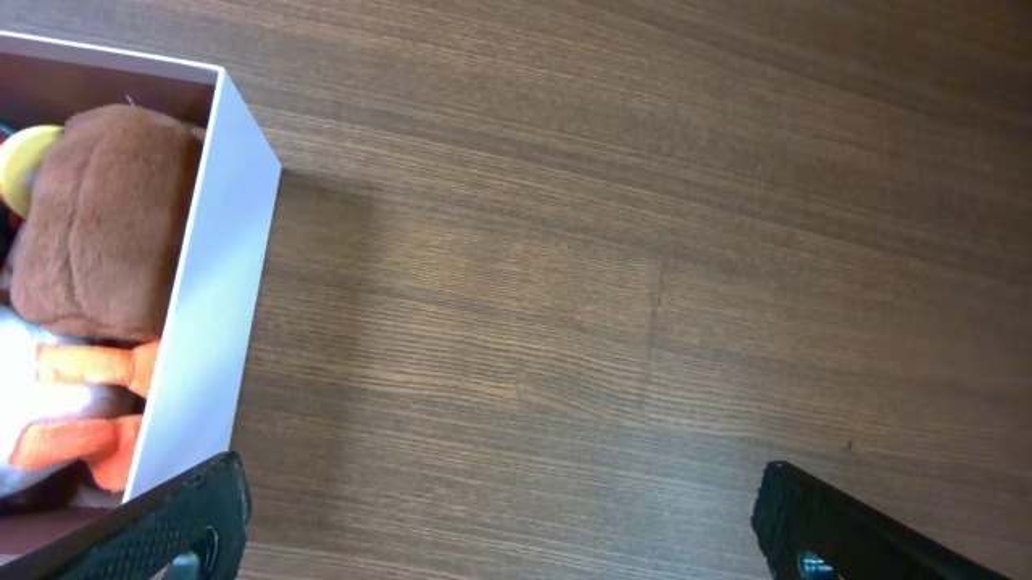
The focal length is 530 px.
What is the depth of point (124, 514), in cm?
6.8
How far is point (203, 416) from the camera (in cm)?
22.5
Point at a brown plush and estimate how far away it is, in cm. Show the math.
Location: (102, 231)
Opposite edges: (79, 336), (128, 107)
Span in the image = sqrt((128 - 79)^2 + (336 - 107)^2) = 234 px
Real span ≈ 9.6 cm
Depth = focal length * real span / span in the image = 530 * 9.6 / 234 = 21.7 cm
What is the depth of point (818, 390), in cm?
32.5
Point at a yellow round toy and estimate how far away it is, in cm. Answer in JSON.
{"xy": [23, 150], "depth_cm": 23.7}
